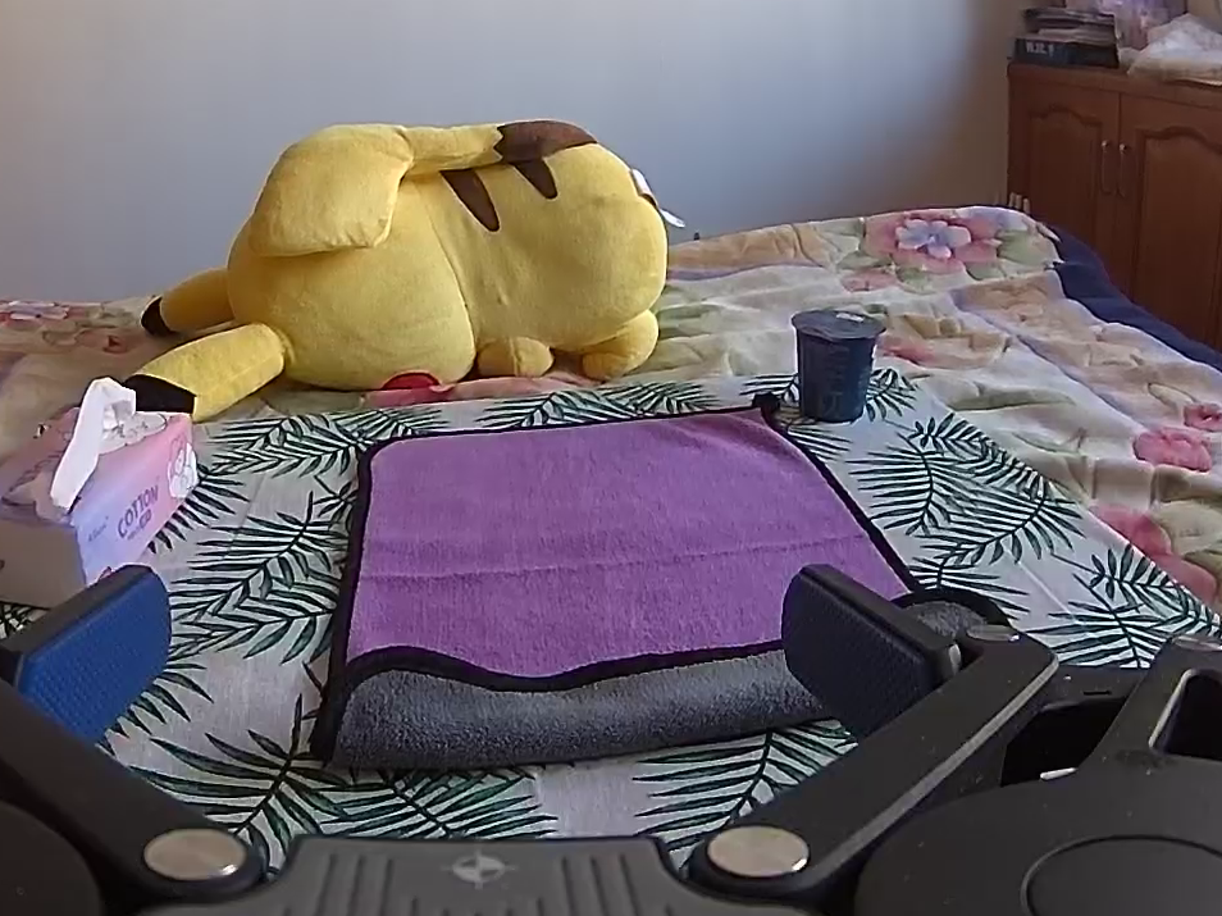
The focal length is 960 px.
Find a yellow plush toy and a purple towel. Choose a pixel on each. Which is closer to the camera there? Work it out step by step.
Yellow plush toy: pixel (392, 249), depth ≈ 76.6 cm
Purple towel: pixel (541, 561), depth ≈ 48.0 cm
Depths: 48.0 < 76.6
Closer to the camera: purple towel
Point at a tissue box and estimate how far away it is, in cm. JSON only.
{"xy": [22, 555], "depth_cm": 44.0}
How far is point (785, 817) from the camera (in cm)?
6.4
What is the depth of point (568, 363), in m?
0.84
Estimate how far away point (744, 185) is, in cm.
183.3
